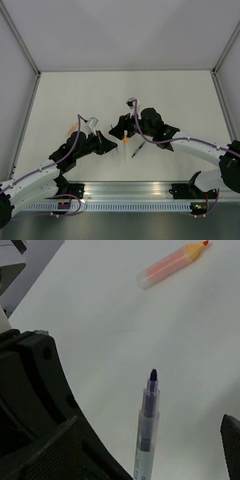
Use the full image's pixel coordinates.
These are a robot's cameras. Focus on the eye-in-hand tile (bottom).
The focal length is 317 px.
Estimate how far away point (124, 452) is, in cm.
36.8
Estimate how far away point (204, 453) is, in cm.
31.4
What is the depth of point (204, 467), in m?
0.310
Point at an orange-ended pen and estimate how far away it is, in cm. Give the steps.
Pixel: (172, 262)
Edge pixels: (138, 284), (208, 241)
Apparent span = sqrt((208 - 138)^2 + (284 - 241)^2) = 82 px
Real span ≈ 10.4 cm
Depth = focal length * real span / apparent span = 317 * 10.4 / 82 = 40.2 cm
